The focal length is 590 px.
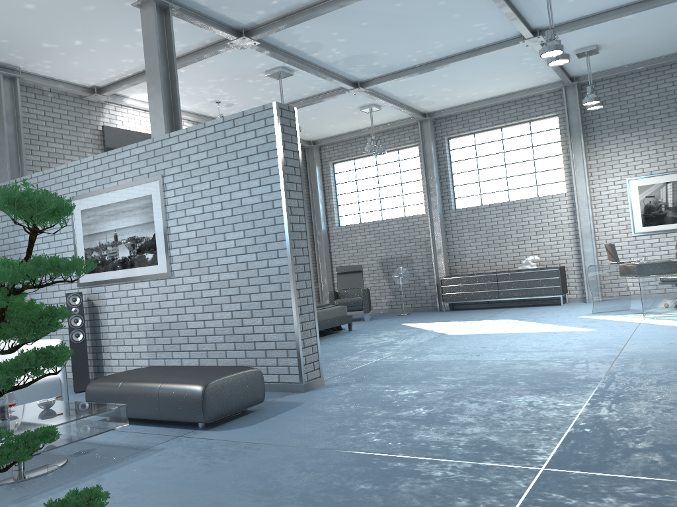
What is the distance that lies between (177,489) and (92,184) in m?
4.38

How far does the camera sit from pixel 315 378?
5.13 m

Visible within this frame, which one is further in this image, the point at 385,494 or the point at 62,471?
the point at 62,471

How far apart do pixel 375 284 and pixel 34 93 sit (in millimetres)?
7493

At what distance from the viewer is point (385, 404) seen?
4240 millimetres

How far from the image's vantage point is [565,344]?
6.07 meters

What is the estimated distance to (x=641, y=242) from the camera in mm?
10103

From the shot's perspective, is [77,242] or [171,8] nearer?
[171,8]

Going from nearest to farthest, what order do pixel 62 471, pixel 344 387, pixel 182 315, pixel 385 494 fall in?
pixel 385 494
pixel 62 471
pixel 344 387
pixel 182 315

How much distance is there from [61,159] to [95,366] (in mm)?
3372

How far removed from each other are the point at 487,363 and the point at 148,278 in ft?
11.2

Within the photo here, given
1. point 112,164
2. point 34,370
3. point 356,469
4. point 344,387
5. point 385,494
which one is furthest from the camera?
point 112,164

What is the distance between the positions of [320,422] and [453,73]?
7169 mm

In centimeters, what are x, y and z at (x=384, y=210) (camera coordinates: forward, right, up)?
(1289, 101, 95)

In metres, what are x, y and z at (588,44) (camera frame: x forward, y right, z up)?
(8.76, 3.73, 3.13)

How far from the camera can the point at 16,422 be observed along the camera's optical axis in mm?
3420

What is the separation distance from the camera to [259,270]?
17.0 feet

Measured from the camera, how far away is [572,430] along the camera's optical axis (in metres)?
3.20

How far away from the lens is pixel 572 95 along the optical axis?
1042 centimetres

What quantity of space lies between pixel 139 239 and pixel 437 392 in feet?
11.1

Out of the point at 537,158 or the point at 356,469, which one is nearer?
the point at 356,469

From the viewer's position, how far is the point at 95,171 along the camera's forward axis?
249 inches

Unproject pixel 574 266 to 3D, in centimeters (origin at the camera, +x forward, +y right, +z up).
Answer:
(1068, 430, -23)
